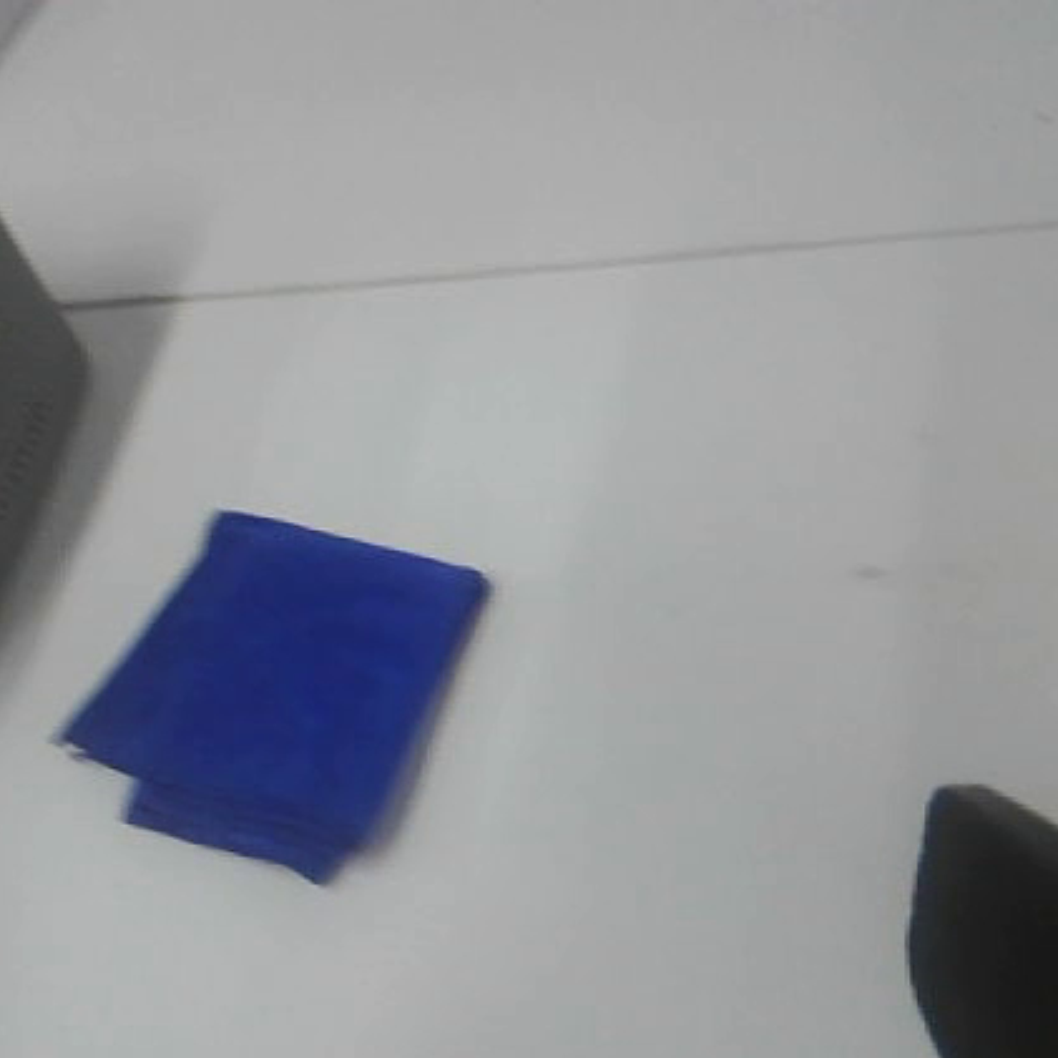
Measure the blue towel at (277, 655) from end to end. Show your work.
Real size ≈ 17.6 cm
Edges: (199, 842), (328, 536)
Apparent size = √((328 − 199)² + (842 − 536)²) = 332 px
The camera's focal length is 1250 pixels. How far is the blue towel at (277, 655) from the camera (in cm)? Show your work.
Distance = focal length × real size / apparent size = 1250 × 17.6 / 332 = 66.3 cm
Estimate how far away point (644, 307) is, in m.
0.721
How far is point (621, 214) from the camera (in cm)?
77.2
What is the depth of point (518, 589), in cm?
63.2
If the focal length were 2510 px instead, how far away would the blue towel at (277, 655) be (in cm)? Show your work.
Distance = focal length × real size / apparent size = 2510 × 17.6 / 332 = 133.1 cm
